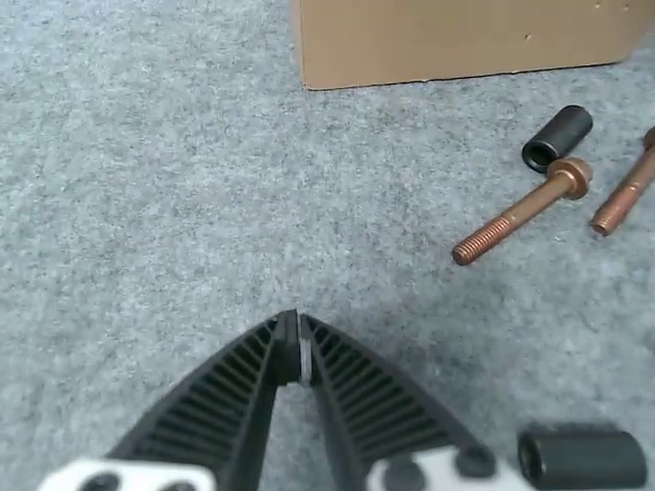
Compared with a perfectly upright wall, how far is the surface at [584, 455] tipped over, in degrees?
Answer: 89 degrees
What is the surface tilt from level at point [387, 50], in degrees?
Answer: 89 degrees
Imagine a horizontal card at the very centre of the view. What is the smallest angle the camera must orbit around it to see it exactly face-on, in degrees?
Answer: 31 degrees
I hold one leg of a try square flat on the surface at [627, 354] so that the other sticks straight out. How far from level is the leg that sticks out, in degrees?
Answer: 90 degrees
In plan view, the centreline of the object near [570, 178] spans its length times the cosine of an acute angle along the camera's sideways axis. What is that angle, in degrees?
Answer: 31 degrees
